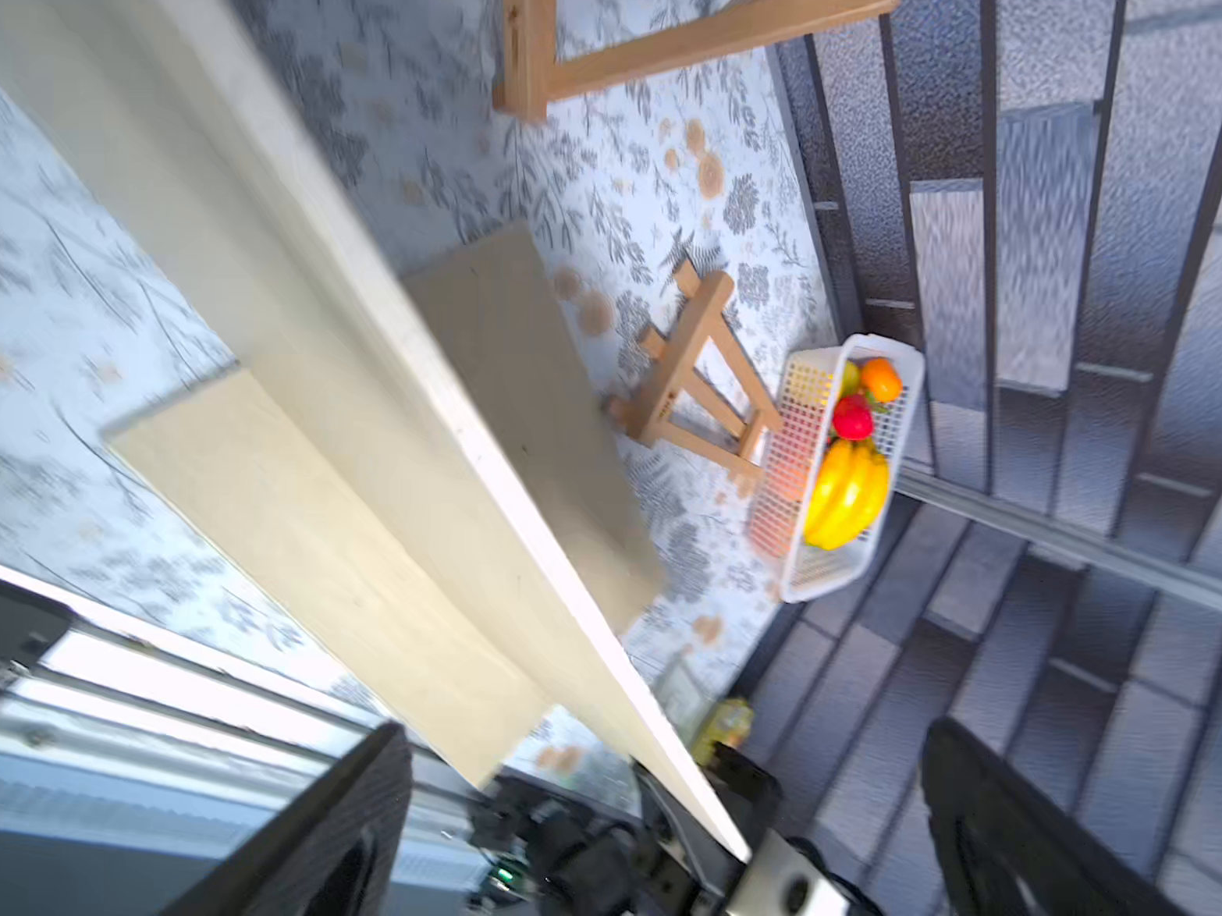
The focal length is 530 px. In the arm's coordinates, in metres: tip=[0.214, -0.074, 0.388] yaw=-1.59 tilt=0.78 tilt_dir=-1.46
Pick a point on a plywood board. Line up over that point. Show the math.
Plywood board: at (224, 456)
Going straight down, the gripper lands at: (259, 369)
Offset right in the picture ≈ -0.030 m
Offset up in the picture ≈ -0.047 m
Picture right, in the arm's axes = (cos(yaw), sin(yaw)) = (cos(-1.59), sin(-1.59)) = (-0.019, -1.000)
Picture up, in the arm's axes = (-sin(yaw), cos(yaw)) = (1.000, -0.019)
Move = offset right * picture right + offset up * picture up = -0.030 * (-0.019, -1.000) + (-0.047) * (1.000, -0.019) = (-0.046, 0.031) m
Target = tip + move = (0.214, -0.074) + (-0.046, 0.031) = (0.168, -0.043) m
Length of the move = sqrt((-0.046)^2 + 0.031^2) = 0.055 m
Lined up to begin with (within 0.02 m)? 0.055 >= 0.02, so no
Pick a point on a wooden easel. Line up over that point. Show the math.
Wooden easel: at (645, 420)
Going straight down, the gripper lands at: (259, 369)
Offset right in the picture ≈ 0.295 m
Offset up in the picture ≈ -0.091 m
Picture right, in the arm's axes = (cos(yaw), sin(yaw)) = (cos(-1.59), sin(-1.59)) = (-0.019, -1.000)
Picture up, in the arm's axes = (-sin(yaw), cos(yaw)) = (1.000, -0.019)
Move = offset right * picture right + offset up * picture up = 0.295 * (-0.019, -1.000) + (-0.091) * (1.000, -0.019) = (-0.097, -0.293) m
Target = tip + move = (0.214, -0.074) + (-0.097, -0.293) = (0.117, -0.367) m
Length of the move = sqrt((-0.097)^2 + (-0.293)^2) = 0.309 m
Lined up to begin with (within 0.02 m)? 0.309 >= 0.02, so no
